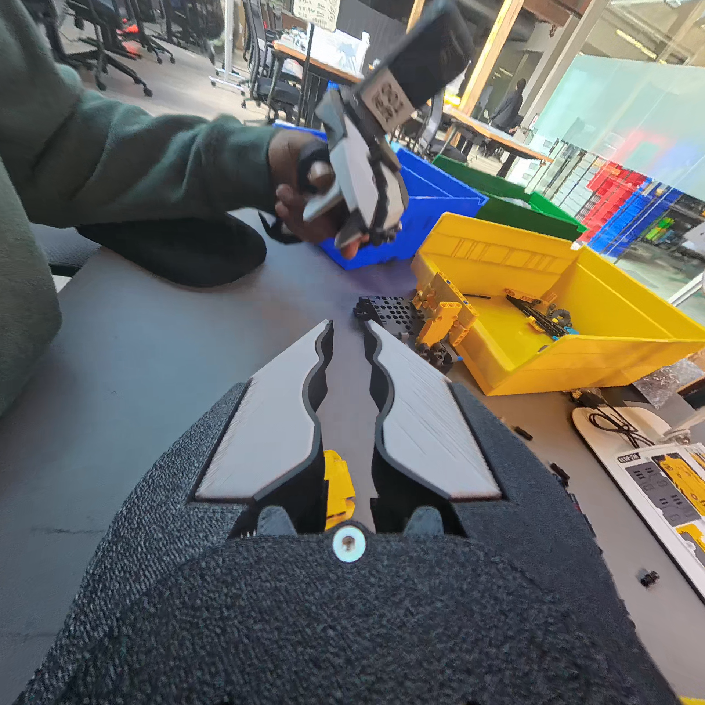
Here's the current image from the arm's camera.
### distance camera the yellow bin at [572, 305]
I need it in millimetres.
473 mm

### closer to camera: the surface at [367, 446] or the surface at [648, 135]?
The surface at [367, 446]

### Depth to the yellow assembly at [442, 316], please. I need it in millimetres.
251 mm

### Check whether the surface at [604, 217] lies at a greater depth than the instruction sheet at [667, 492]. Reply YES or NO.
YES

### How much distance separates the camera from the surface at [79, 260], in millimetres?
329 mm

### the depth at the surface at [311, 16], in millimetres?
1602 mm

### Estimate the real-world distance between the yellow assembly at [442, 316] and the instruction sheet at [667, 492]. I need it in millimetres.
271 mm

